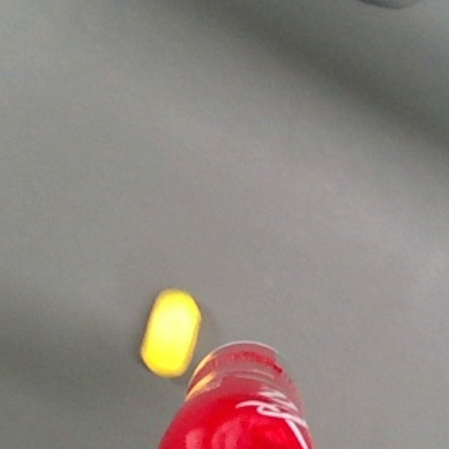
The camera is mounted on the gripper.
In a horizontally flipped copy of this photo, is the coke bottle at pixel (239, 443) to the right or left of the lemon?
left
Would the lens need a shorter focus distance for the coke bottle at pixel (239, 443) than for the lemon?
yes
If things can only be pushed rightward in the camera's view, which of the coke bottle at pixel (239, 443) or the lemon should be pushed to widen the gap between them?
the coke bottle
